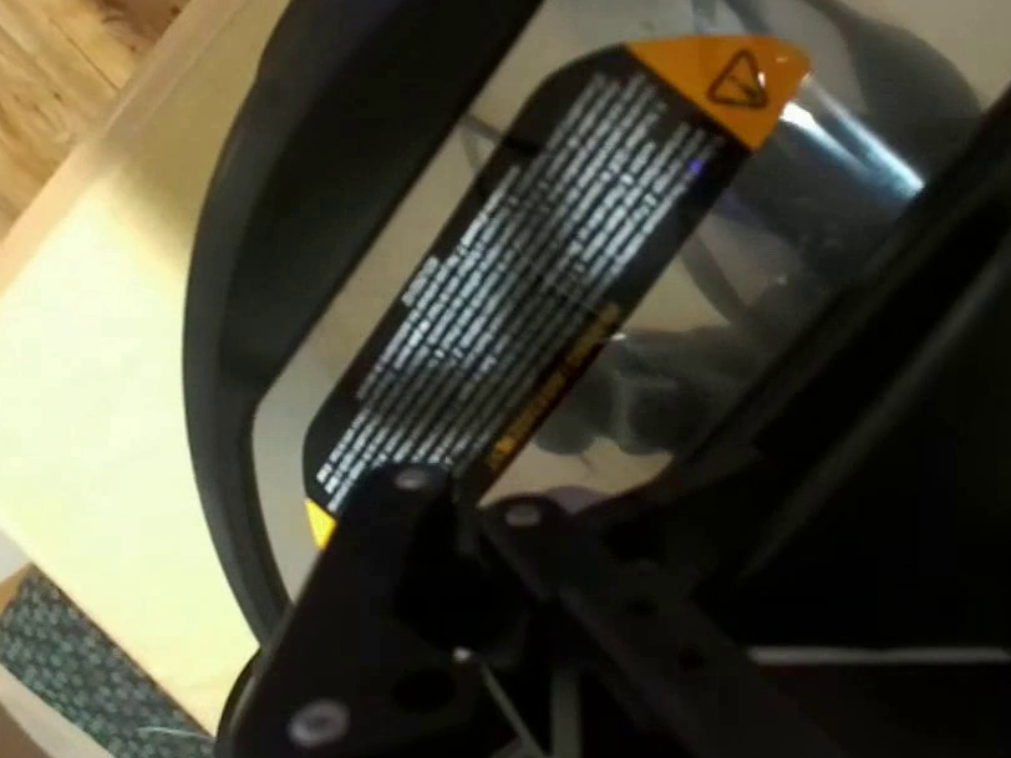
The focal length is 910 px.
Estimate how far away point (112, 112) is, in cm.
46.2
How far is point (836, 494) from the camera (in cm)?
11.3
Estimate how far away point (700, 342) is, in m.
0.157
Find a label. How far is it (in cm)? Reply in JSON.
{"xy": [640, 126], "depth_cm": 14.9}
